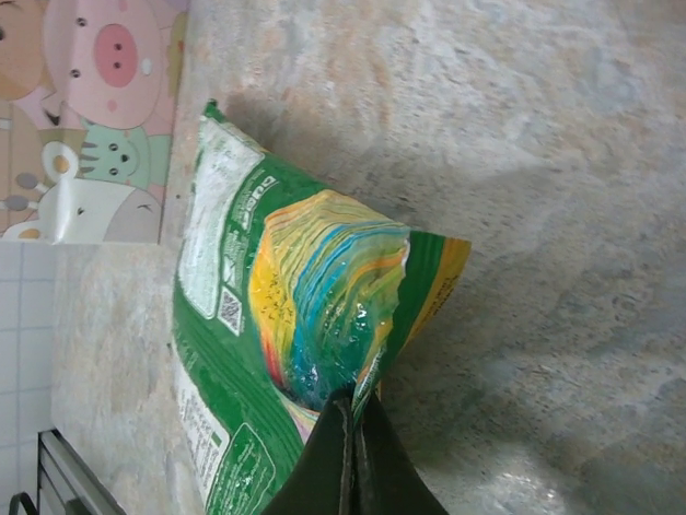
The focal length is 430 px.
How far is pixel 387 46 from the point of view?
126 millimetres

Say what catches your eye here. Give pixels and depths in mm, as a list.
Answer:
- green foil packet (265,324): 111 mm

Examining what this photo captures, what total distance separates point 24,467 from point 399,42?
0.69m

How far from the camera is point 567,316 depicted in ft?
0.29

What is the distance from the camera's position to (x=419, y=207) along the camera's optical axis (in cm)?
11.6

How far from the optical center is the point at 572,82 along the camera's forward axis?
0.287ft

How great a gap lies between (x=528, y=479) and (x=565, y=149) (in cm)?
7.1

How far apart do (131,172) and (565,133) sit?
0.721 feet

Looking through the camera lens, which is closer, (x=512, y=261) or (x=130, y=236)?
(x=512, y=261)

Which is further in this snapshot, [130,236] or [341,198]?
[130,236]

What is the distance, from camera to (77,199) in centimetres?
22.1

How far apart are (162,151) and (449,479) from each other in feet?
0.73

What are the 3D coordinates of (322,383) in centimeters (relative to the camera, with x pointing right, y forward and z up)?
(-0.5, 9.5, -2.8)

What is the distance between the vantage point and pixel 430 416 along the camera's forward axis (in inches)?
4.38

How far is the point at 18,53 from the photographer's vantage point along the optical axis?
18.7cm

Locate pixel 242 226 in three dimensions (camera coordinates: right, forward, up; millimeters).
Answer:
(-28, 120, 9)

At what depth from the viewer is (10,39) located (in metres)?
0.18

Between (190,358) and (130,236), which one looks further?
(130,236)
